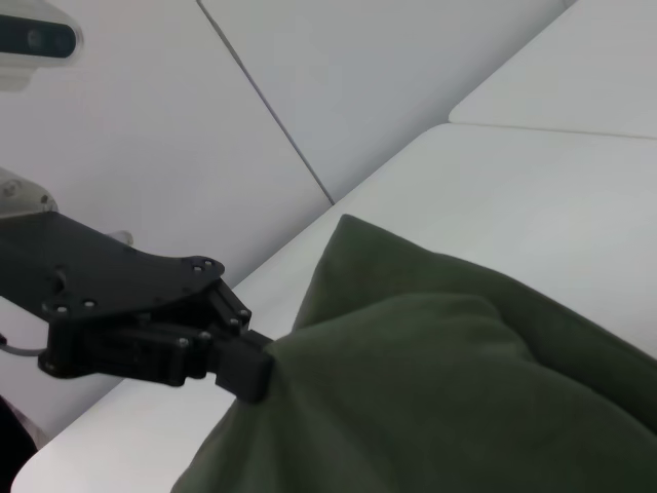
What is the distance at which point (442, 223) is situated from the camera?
546 mm

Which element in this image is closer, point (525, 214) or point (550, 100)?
point (525, 214)

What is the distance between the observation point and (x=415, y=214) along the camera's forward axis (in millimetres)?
588

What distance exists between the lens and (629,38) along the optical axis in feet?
2.036

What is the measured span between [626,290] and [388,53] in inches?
17.79

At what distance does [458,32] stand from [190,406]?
53.2cm

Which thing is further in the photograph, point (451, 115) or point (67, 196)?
point (451, 115)

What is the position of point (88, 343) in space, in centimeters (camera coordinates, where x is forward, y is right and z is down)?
(25.7, -10.1, 3.8)

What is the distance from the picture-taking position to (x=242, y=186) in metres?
0.693

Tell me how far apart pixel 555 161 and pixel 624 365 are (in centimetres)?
28.0

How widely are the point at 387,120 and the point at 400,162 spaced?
75 mm

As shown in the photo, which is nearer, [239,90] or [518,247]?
[518,247]

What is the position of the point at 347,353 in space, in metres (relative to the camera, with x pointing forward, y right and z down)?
(0.285, 0.006, 0.048)

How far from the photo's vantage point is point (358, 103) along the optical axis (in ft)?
2.387

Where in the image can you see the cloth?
[430,391]

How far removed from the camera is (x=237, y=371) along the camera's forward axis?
10.70 inches

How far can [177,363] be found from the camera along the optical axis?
0.260 meters

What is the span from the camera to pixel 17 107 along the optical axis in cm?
58.0
